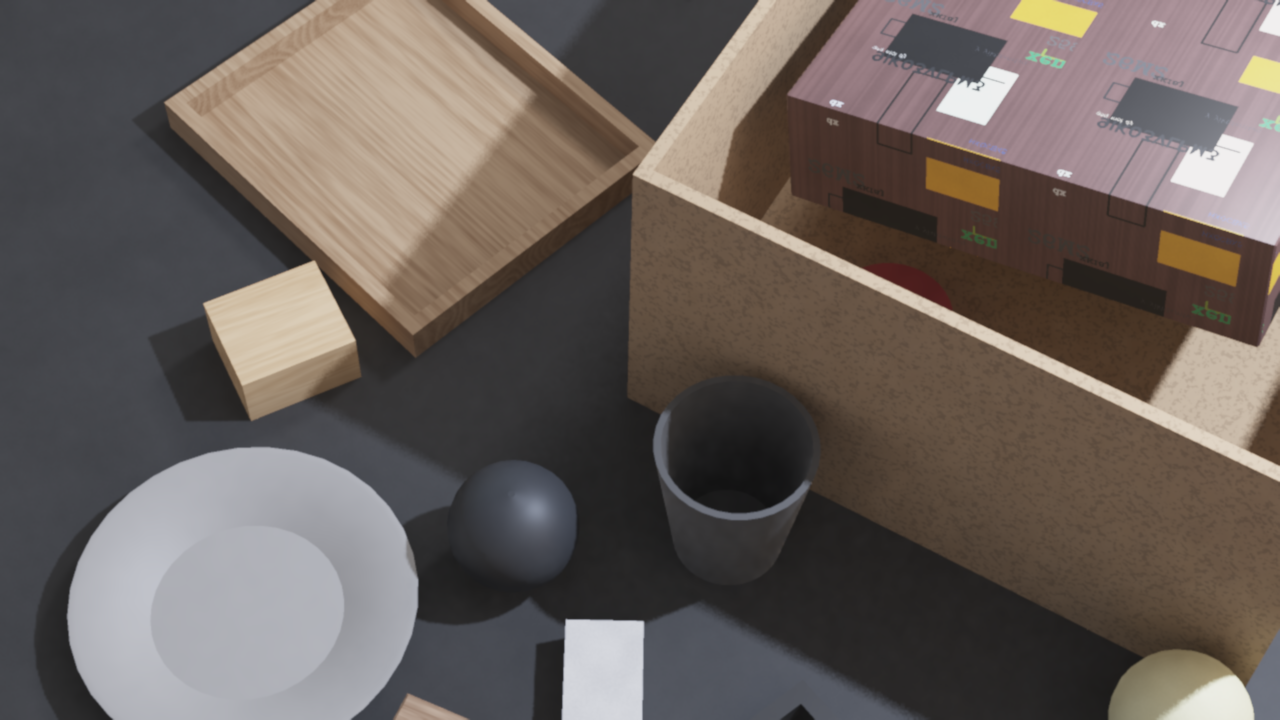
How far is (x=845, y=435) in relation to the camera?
0.974 metres

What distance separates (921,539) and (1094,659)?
0.297 feet

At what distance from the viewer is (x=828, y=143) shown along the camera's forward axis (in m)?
0.969

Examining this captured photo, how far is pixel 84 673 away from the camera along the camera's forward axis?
0.954m

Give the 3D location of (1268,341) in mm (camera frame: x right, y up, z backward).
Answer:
(294, 9, -1069)

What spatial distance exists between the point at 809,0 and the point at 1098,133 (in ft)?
0.490

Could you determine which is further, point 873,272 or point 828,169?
point 873,272

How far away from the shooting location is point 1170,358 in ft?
3.488

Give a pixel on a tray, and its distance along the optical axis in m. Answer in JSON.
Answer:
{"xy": [412, 151], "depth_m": 1.120}

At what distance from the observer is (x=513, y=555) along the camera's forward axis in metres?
0.955

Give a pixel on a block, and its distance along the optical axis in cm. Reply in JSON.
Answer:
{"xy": [283, 340], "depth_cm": 102.7}

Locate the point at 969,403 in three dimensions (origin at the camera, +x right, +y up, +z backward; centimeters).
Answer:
(13.1, -1.7, -90.5)

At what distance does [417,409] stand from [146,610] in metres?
0.153

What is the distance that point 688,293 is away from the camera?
3.126 ft

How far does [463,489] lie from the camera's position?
97.1cm

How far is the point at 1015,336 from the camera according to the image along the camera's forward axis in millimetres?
1068

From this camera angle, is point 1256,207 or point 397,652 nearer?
point 1256,207

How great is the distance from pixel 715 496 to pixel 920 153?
18.3 centimetres

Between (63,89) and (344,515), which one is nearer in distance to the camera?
(344,515)
